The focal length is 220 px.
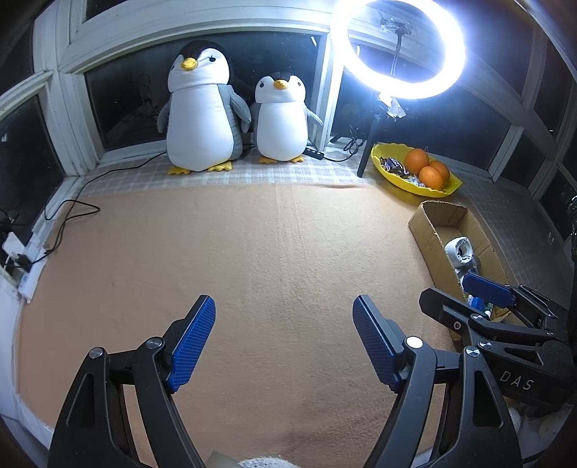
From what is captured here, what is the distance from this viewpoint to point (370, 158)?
55.8cm

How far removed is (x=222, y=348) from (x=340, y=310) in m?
0.165

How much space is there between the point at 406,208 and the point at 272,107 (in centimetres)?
36.3

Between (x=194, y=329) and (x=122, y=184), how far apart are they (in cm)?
51.9

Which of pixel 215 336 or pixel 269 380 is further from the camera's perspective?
pixel 215 336

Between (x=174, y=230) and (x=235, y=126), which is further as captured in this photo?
(x=235, y=126)

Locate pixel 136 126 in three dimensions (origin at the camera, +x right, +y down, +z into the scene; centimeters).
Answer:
(-42.4, -32.3, 47.1)

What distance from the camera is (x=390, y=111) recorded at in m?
0.423

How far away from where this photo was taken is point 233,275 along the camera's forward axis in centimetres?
31.0

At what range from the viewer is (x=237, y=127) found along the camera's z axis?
0.439 metres

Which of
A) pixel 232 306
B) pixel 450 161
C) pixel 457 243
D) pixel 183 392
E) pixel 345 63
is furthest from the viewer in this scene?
pixel 450 161

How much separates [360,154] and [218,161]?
15.08 inches

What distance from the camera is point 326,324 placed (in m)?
0.275

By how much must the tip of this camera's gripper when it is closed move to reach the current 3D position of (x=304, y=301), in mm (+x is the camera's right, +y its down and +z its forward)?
(28, 51, 163)

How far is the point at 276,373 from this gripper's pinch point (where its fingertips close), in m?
0.161

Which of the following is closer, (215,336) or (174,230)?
(215,336)

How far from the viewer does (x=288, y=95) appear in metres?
0.385

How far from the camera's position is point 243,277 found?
310 millimetres

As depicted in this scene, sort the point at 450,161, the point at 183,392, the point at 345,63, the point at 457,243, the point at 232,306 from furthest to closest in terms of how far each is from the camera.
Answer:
1. the point at 450,161
2. the point at 345,63
3. the point at 457,243
4. the point at 232,306
5. the point at 183,392

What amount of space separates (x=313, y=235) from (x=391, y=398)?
28.1cm

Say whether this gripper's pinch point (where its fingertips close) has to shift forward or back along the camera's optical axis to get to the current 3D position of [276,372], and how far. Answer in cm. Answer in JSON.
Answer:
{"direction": "forward", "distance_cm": 10.1}

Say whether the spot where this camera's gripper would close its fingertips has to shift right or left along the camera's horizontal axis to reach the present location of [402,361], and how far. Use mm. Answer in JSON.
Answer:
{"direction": "right", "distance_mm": 45}

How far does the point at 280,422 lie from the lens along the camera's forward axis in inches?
7.50

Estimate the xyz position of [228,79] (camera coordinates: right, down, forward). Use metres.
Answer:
(-0.116, -0.335, 0.367)

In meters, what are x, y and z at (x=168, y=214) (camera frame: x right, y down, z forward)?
(-0.218, -0.047, 0.374)

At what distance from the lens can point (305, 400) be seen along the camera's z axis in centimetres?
21.1

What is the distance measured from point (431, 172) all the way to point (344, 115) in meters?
0.275
